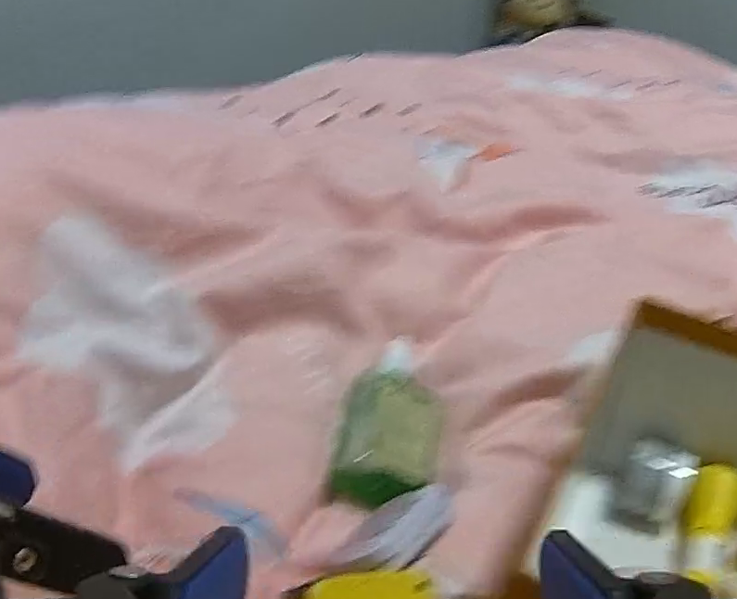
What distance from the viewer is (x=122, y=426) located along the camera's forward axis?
0.327 m

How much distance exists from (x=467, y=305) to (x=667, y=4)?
1923 millimetres

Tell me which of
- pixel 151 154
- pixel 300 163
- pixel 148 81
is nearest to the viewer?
pixel 151 154

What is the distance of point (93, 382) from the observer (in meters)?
0.323

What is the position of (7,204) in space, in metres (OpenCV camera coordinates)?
(-0.190, -0.054, 0.332)

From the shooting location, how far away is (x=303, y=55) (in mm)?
1703

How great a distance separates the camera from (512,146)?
0.674 m

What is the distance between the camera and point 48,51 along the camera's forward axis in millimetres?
1212

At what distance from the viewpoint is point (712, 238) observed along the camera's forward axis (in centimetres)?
59.0

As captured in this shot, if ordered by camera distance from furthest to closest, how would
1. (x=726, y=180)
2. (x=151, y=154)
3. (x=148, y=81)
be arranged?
(x=148, y=81) > (x=726, y=180) > (x=151, y=154)

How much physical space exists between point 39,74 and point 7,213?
1.085 metres

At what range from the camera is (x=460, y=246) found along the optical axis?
489 mm

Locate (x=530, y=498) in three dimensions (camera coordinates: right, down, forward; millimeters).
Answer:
(82, 100, 337)

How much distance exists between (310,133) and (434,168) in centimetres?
11.4

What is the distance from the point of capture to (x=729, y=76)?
1.128 metres

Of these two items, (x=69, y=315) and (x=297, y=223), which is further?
(x=297, y=223)

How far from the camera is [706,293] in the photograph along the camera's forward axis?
44.9cm

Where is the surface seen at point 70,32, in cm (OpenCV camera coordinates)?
(-59.2, -54.4, 123.1)

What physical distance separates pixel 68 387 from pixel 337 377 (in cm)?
15.5

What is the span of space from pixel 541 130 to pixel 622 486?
48.0 cm

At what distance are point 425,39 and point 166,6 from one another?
89.6 centimetres

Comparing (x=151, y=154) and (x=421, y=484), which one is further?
(x=151, y=154)

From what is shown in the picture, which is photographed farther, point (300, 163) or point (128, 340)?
point (300, 163)
